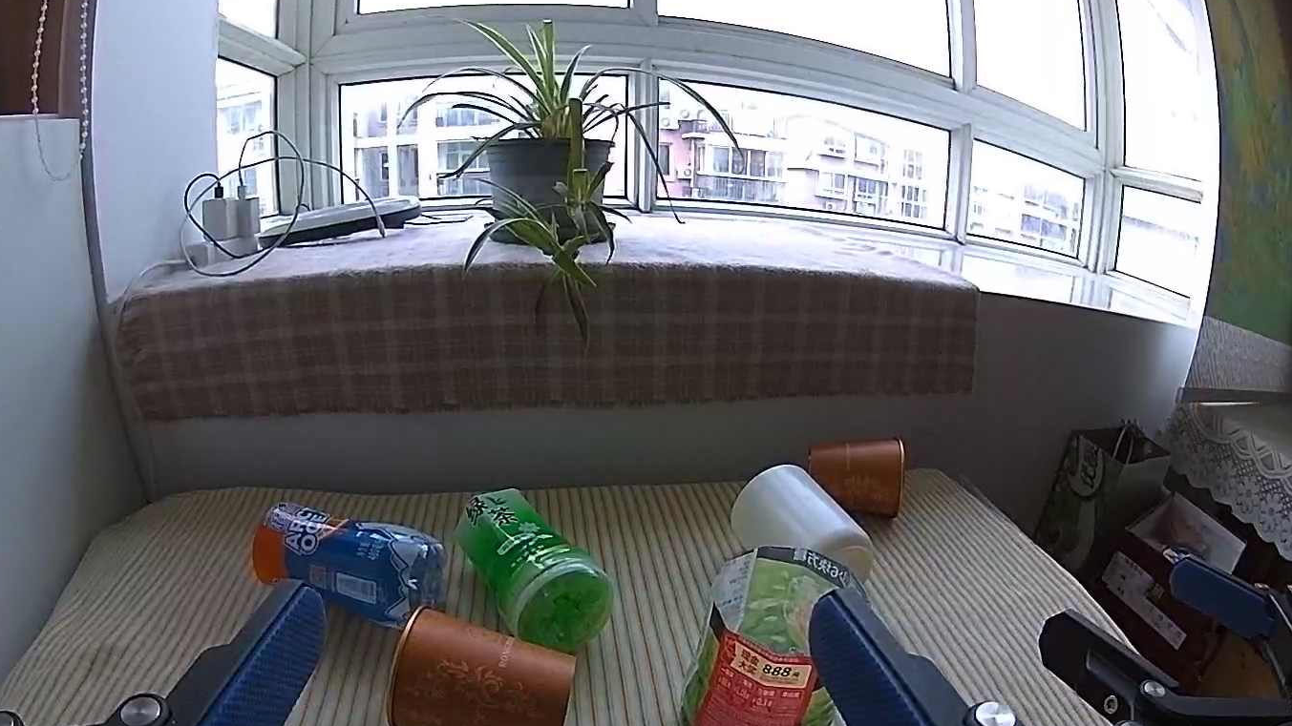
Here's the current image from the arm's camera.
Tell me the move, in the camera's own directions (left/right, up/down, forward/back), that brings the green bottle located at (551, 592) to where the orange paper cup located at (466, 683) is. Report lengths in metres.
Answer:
Left: 0.039 metres, down: 0.027 metres, back: 0.066 metres
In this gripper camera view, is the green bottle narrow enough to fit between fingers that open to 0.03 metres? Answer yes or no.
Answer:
No
